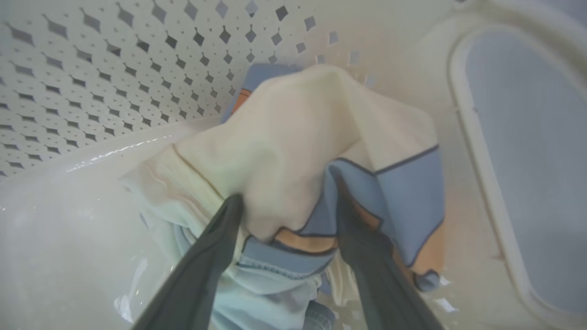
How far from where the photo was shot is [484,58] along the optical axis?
0.223 metres

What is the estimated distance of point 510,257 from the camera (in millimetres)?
210

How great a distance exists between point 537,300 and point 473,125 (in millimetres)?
191

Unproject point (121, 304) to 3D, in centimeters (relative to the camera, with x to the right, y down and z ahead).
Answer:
(-11.7, 10.0, 14.8)

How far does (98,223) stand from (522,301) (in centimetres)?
37.7

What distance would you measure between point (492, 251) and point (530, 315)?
0.083m

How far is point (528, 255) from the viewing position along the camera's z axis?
21.4 centimetres

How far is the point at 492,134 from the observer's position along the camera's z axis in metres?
0.216

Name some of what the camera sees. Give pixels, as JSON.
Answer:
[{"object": "clothes", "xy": [293, 138]}]

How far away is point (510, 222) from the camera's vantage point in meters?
0.213

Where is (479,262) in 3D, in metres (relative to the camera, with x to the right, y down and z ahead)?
(0.177, 0.098, 0.205)

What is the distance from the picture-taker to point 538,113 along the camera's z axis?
0.231 meters

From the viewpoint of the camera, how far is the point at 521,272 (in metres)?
0.211

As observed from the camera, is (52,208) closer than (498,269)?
Yes

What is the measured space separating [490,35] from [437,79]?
9.5cm

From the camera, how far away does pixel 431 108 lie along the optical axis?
205 mm

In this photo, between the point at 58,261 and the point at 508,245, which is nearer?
the point at 58,261
